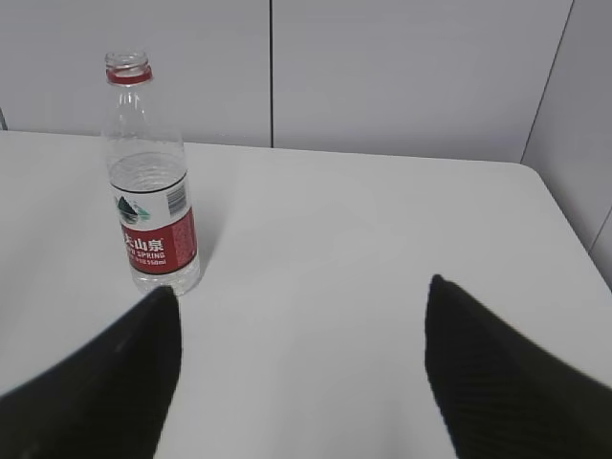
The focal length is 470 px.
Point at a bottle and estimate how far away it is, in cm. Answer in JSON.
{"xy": [150, 182], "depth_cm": 37.9}
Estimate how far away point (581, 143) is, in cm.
58.6
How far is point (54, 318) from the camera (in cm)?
43.2
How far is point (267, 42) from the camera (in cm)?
63.2
